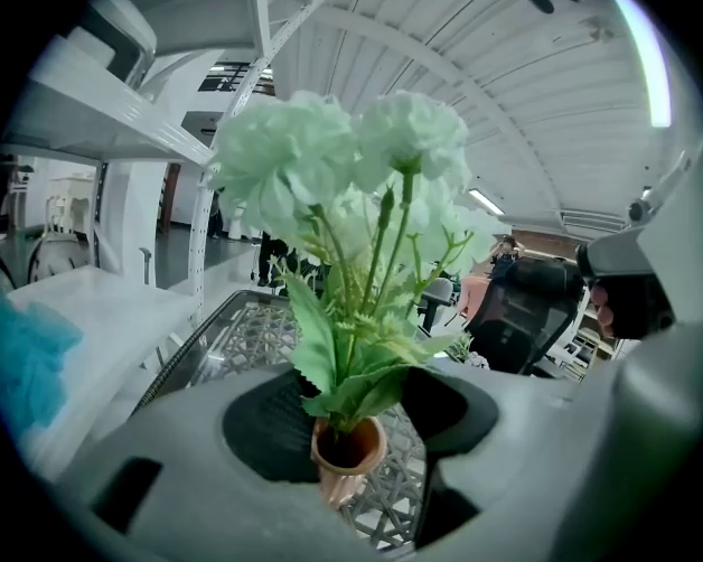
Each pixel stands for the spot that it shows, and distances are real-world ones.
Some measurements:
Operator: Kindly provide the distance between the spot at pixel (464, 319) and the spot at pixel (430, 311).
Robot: They're about 1893 mm apart.
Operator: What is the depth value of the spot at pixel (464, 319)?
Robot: Around 2177 mm.
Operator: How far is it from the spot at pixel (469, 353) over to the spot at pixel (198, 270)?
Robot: My estimate is 1187 mm.
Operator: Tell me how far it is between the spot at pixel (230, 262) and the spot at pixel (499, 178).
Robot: ~4604 mm
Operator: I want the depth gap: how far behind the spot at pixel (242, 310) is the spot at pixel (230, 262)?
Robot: 1465 mm farther.
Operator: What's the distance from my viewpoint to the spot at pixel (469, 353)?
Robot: Close to 728 mm.
